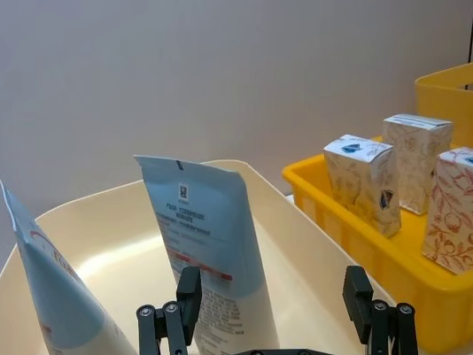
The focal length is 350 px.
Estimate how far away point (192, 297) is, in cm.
16.4
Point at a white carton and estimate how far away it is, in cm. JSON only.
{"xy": [361, 164], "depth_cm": 30.9}
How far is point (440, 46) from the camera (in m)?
0.486
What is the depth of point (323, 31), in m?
0.418
